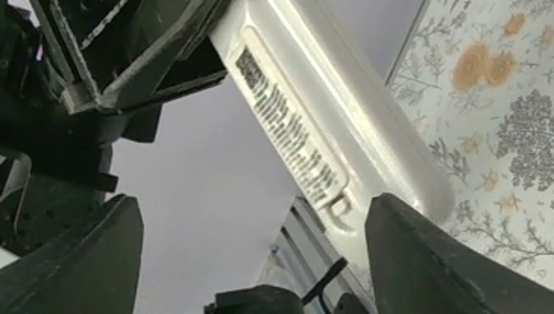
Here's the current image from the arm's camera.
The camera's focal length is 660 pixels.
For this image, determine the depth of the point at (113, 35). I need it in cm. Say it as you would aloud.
twenty-three centimetres
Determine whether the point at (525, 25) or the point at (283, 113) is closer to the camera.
the point at (283, 113)
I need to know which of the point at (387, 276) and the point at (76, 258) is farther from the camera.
the point at (387, 276)
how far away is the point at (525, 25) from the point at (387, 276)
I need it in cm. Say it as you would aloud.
forty-five centimetres
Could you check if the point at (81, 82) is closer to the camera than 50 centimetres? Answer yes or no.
yes
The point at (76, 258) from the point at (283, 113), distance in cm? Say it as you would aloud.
ten centimetres
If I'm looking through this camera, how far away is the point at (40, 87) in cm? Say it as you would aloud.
thirty-three centimetres
